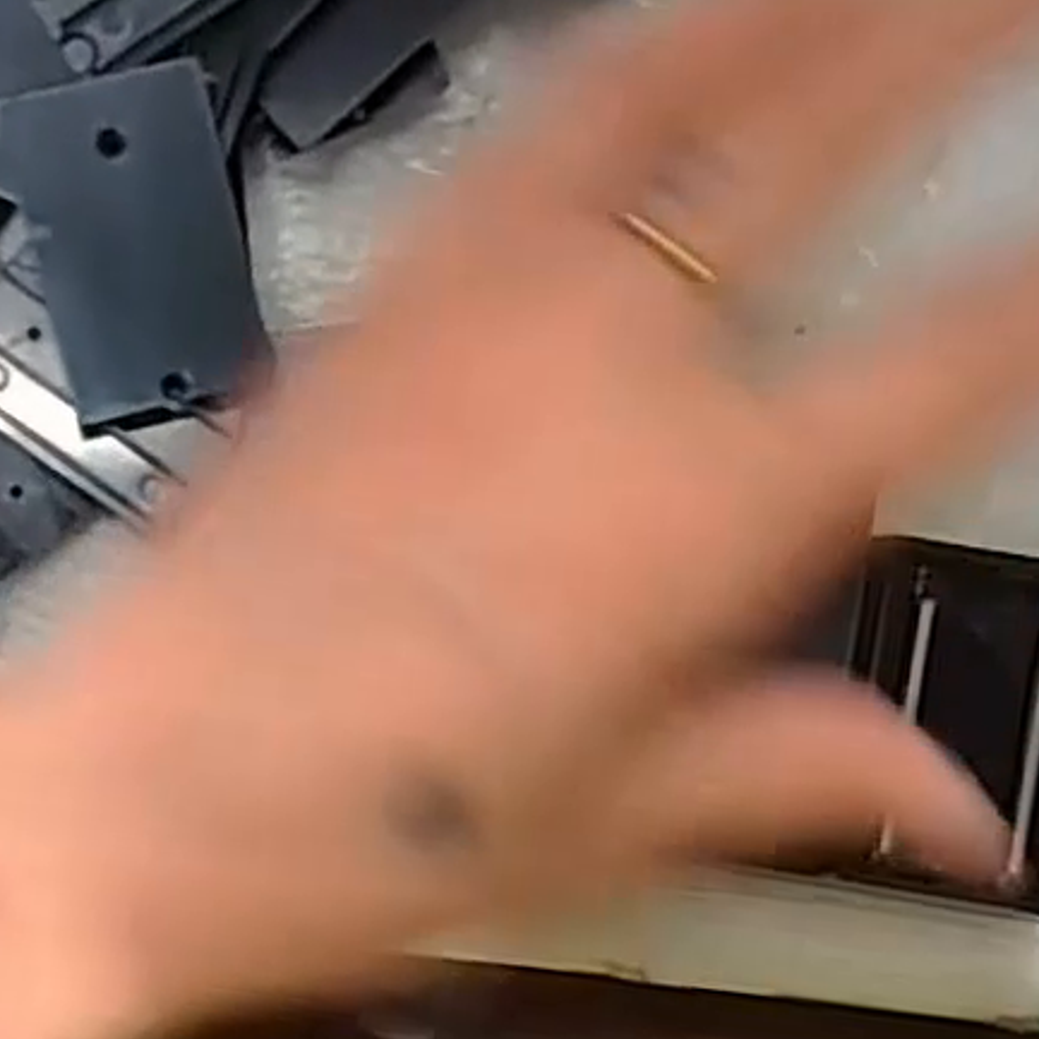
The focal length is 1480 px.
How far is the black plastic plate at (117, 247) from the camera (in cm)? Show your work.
Edge pixels: (93, 77), (179, 418)
True size ≈ 6.1 cm
Apparent size = sqrt((179 - 93)^2 + (418 - 77)^2) = 352 px
Depth = focal length * true size / apparent size = 1480 * 6.1 / 352 = 25.6 cm
